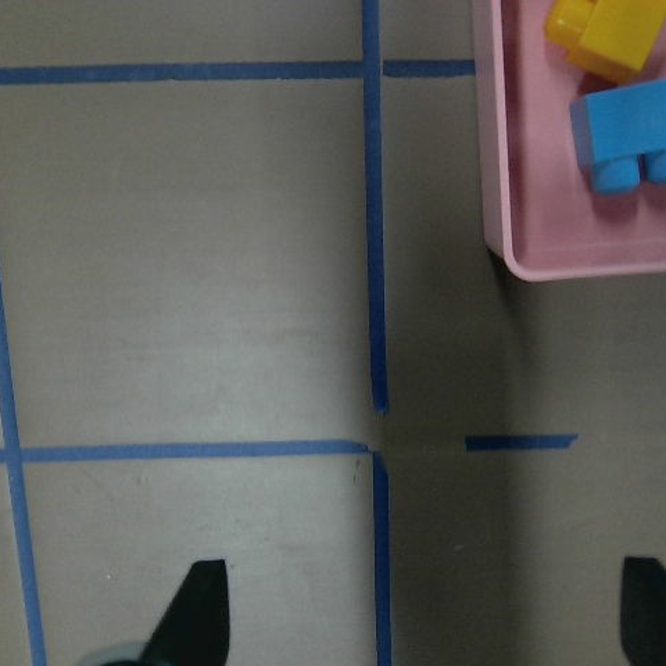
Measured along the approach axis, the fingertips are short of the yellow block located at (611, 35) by 8 inches.
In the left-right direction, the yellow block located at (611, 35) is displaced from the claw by 4 inches right.
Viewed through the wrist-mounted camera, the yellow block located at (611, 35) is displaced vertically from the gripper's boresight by 8 inches up.
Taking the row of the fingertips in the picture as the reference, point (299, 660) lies below it.
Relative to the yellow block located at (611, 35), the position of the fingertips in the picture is lower.
